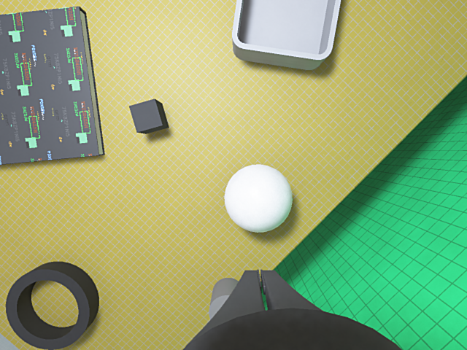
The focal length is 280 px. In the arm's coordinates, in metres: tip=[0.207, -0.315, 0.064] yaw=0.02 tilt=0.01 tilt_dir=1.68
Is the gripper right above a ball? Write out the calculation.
Ball: at (258, 198)
Spot straight below the gripper: (248, 210)
Gap right in the image ≈ 0.009 m
Gap up in the image ≈ 0.013 m
Image right, in the arm's axes = (cos(yaw), sin(yaw)) = (cos(0.02), sin(0.02)) = (1.000, 0.020)
Image up, in the arm's axes = (-sin(yaw), cos(yaw)) = (-0.020, 1.000)
Move = gap right × image right + gap up × image up = 0.009 × (1.000, 0.020) + 0.013 × (-0.020, 1.000) = (0.009, 0.013) m
New position = tip + move = (0.207, -0.315) + (0.009, 0.013) = (0.216, -0.302) m
Length of the move = √(0.009² + 0.013²) = 0.016 m
Lined up (within 0.02 m)? 0.016 < 0.02, so yes
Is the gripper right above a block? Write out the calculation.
Block: at (149, 117)
Spot straight below the gripper: (248, 210)
Gap right in the image ≈ -0.109 m
Gap up in the image ≈ 0.097 m
Image right, in the arm's axes = (cos(yaw), sin(yaw)) = (cos(0.02), sin(0.02)) = (1.000, 0.020)
Image up, in the arm's axes = (-sin(yaw), cos(yaw)) = (-0.020, 1.000)
Move = gap right × image right + gap up × image up = -0.109 × (1.000, 0.020) + 0.097 × (-0.020, 1.000) = (-0.111, 0.095) m
New position = tip + move = (0.207, -0.315) + (-0.111, 0.095) = (0.096, -0.220) m
Length of the move = √((-0.111)² + 0.095²) = 0.146 m
Lined up (within 0.02 m)? 0.146 ≥ 0.02, so no
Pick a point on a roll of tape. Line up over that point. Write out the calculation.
Roll of tape: at (33, 322)
Spot straight below the gripper: (248, 210)
Gap right in the image ≈ -0.272 m
Gap up in the image ≈ -0.158 m
Image right, in the arm's axes = (cos(yaw), sin(yaw)) = (cos(0.02), sin(0.02)) = (1.000, 0.020)
Image up, in the arm's axes = (-sin(yaw), cos(yaw)) = (-0.020, 1.000)
Move = gap right × image right + gap up × image up = -0.272 × (1.000, 0.020) + (-0.158) × (-0.020, 1.000) = (-0.269, -0.163) m
New position = tip + move = (0.207, -0.315) + (-0.269, -0.163) = (-0.062, -0.478) m
Length of the move = √((-0.269)² + (-0.163)²) = 0.315 m
Lined up before moving (within 0.02 m)? 0.315 ≥ 0.02, so no
